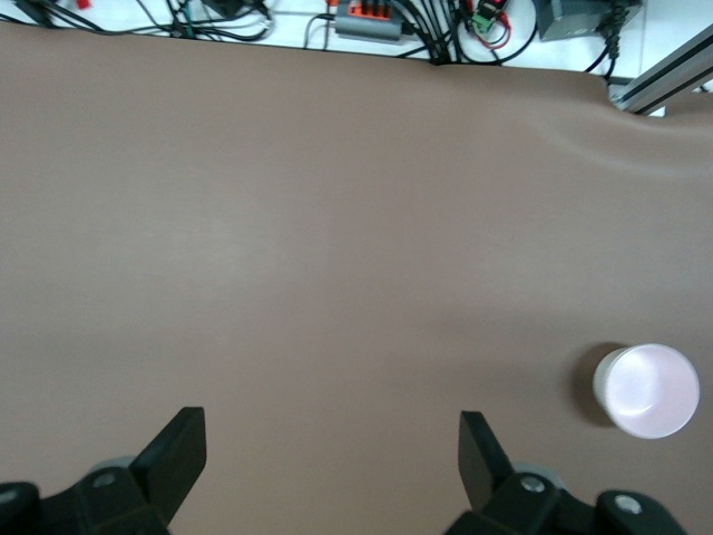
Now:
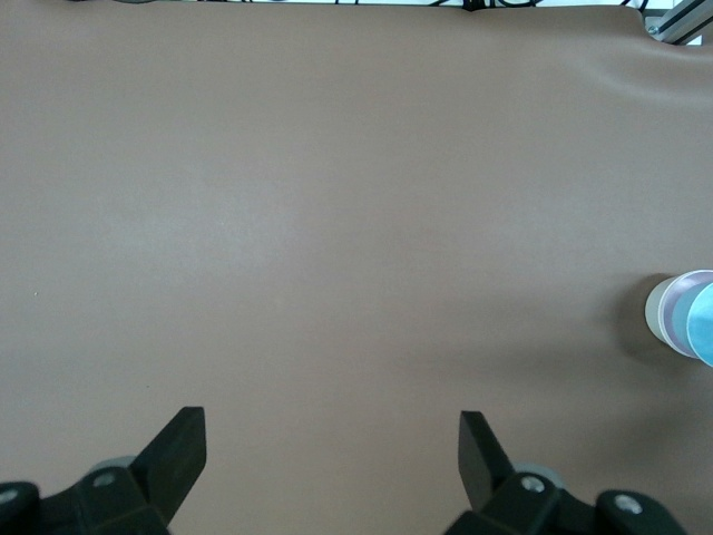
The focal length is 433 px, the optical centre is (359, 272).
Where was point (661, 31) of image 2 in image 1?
[624, 100]
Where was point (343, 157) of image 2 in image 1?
[299, 199]
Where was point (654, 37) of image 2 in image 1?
[617, 105]
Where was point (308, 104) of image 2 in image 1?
[268, 143]
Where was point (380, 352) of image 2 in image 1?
[319, 398]
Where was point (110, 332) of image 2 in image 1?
[51, 354]
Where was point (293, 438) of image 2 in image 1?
[224, 478]
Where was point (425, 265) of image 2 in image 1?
[371, 313]
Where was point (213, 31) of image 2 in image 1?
[182, 66]
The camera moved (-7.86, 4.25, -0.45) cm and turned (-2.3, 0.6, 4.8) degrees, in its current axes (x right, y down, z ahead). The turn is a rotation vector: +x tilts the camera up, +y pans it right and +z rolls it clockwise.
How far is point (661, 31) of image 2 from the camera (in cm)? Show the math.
In image 1: (624, 100)
Lens distortion: small
Without the rotation = (624, 100) rotated by (2.3, -0.6, -4.8) degrees = (606, 59)
Shift in x = 606 − 661 = -55 px
Pixels from centre = 606 − 359 = 247 px
Depth = (focal length × move right − pixels from centre × move ahead) / shift = (433 × (-7.86) − 247 × (-0.45)) / (-55) = (-3403.38 − (-111.15)) / (-55) = -3292.23 / (-55) = 59.9 cm
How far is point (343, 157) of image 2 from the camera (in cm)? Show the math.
In image 1: (299, 199)
Lens distortion: small
Without the rotation = (299, 199) rotated by (2.3, -0.6, -4.8) degrees = (287, 186)
Shift in x = 287 − 343 = -56 px
Pixels from centre = 287 − 359 = -72 px
Depth = (focal length × move right − pixels from centre × move ahead) / shift = (433 × (-7.86) − (-72) × (-0.45)) / (-56) = (-3403.38 − 32.4) / (-56) = -3435.78 / (-56) = 61.4 cm
